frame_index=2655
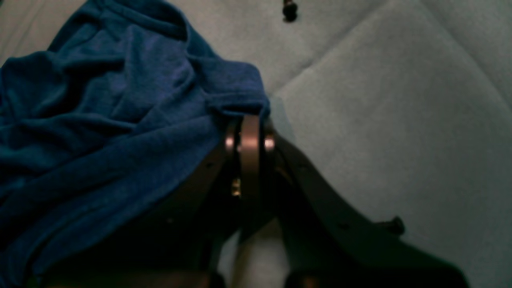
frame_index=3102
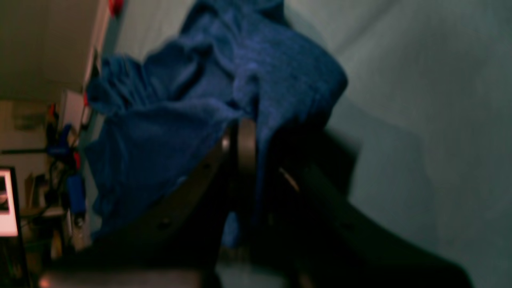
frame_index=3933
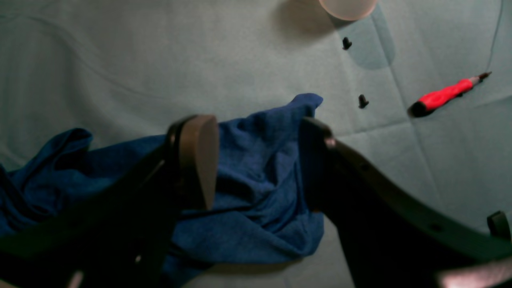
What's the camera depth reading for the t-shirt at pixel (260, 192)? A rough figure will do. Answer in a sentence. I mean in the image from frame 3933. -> The scene depth at the t-shirt at pixel (260, 192) is 212 mm.
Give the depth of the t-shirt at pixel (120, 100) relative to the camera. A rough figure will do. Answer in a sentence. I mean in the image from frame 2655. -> The distance between the lens and the t-shirt at pixel (120, 100) is 138 mm.
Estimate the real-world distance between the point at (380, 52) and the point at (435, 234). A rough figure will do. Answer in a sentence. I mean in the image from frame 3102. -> A straight line from the point at (380, 52) to the point at (435, 234) would be 93 mm long.
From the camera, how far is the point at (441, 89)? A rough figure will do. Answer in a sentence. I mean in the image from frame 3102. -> As far as I can tell, the point at (441, 89) is 99 mm from the camera.
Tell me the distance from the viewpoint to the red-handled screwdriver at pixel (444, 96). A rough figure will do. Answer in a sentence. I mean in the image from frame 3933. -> The range from the camera to the red-handled screwdriver at pixel (444, 96) is 259 mm.
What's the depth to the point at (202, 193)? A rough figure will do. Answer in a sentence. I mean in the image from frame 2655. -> The picture puts the point at (202, 193) at a depth of 69 mm.
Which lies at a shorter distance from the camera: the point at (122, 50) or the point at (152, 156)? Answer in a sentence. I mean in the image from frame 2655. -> Comparing how far the point at (122, 50) and the point at (152, 156) are from the camera, the nearer is the point at (152, 156).
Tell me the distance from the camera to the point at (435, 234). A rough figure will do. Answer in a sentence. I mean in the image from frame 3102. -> The point at (435, 234) appears at a camera distance of 100 mm.
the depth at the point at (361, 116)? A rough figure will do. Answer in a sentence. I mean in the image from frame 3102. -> The point at (361, 116) sits 123 mm from the camera.
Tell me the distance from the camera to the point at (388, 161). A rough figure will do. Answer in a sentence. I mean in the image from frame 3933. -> Along the camera's viewing axis, the point at (388, 161) is 246 mm out.
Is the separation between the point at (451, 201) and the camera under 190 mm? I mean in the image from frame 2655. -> Yes
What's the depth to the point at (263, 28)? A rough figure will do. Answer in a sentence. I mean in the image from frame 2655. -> The estimated depth of the point at (263, 28) from the camera is 138 mm.
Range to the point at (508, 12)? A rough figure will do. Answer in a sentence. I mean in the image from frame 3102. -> The scene depth at the point at (508, 12) is 84 mm.
